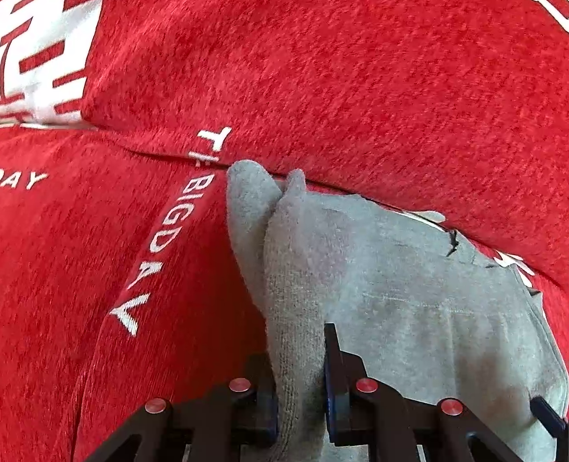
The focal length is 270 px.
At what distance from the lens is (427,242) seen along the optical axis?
0.27 metres

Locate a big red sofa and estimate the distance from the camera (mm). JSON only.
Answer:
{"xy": [346, 68], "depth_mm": 184}

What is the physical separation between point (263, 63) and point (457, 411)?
24.4 centimetres

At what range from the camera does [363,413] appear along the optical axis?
67 millimetres

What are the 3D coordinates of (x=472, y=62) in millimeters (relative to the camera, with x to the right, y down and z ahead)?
(148, -144, 154)

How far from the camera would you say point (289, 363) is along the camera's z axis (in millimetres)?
89

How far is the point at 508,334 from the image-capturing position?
0.21 m

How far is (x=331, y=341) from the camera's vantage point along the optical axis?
102 millimetres

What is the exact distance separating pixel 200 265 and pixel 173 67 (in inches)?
7.06

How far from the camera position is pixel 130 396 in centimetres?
14.1

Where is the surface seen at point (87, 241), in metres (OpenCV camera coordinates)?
(-0.183, 0.004, 0.208)

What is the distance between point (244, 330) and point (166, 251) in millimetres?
97

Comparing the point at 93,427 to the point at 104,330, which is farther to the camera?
the point at 104,330

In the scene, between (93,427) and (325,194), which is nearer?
(93,427)

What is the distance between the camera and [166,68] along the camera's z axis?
0.664 feet

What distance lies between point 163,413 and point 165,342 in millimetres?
123

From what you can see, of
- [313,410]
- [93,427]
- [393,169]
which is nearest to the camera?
[313,410]

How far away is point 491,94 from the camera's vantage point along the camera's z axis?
16.4cm
